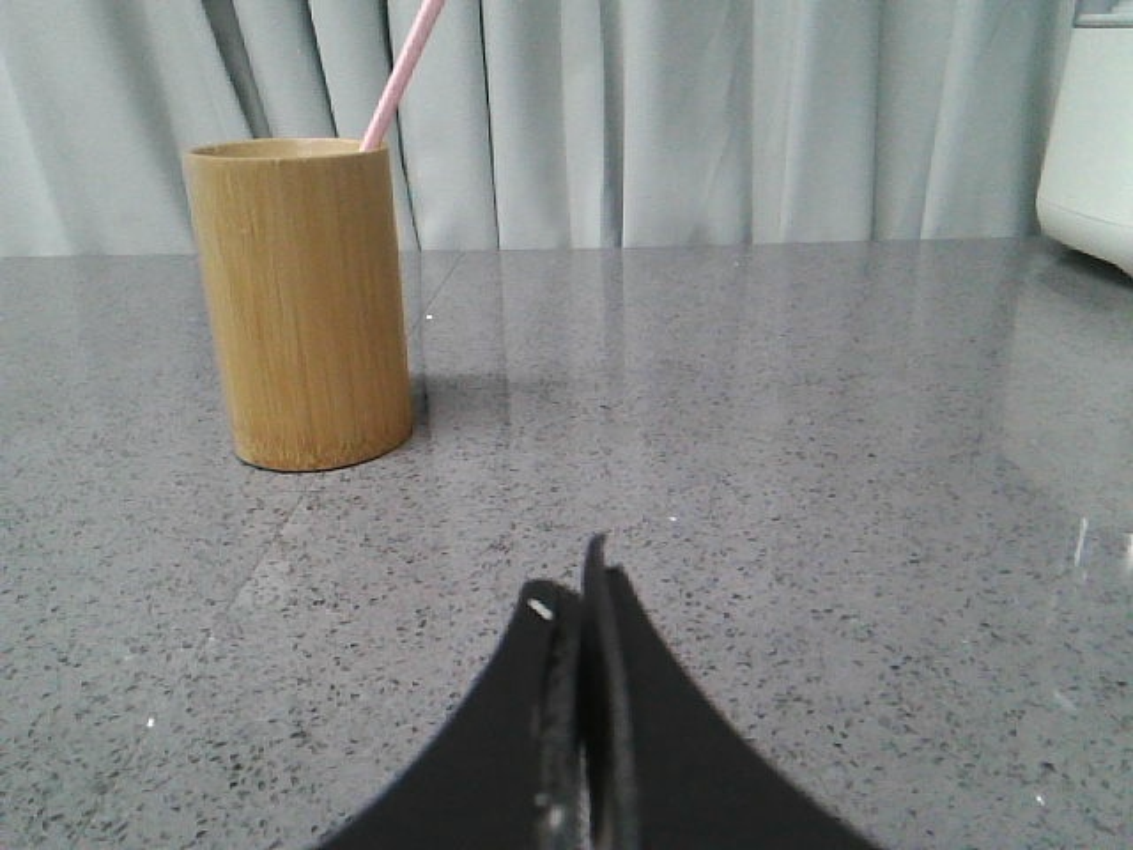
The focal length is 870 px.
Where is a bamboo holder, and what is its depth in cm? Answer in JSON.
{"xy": [303, 301], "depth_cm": 34.5}
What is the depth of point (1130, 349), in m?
0.48
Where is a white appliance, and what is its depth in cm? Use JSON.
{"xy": [1089, 133], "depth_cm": 59.7}
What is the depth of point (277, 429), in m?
0.37
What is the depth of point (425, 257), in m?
0.75
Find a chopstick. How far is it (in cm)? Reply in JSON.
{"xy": [402, 73], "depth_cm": 36.7}
